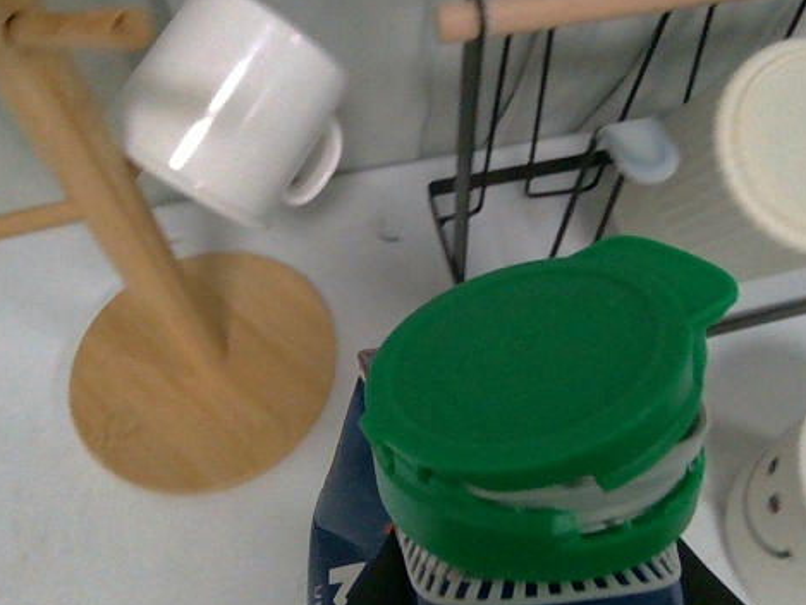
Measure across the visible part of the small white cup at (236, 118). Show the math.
True span ≈ 6.7 cm
Endpoints: (184, 193), (298, 31)
Span in the image = √((298 - 184)² + (193 - 31)²) = 198 px
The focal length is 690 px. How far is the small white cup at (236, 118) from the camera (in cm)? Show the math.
Depth = focal length × true span / span in the image = 690 × 6.7 / 198 = 23.3 cm
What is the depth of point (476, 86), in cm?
25.1
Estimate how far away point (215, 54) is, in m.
0.227
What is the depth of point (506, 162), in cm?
40.5
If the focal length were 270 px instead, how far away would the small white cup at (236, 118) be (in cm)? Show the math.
Depth = focal length × true span / span in the image = 270 × 6.7 / 198 = 9.1 cm
